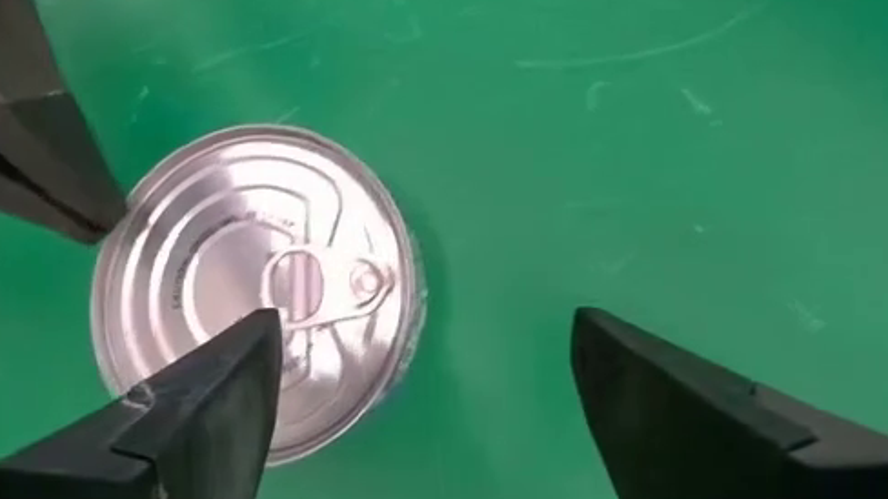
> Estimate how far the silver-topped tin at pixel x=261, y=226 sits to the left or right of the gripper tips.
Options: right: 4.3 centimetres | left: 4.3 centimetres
left: 4.3 centimetres
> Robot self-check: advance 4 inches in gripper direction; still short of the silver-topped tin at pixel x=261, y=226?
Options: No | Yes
No
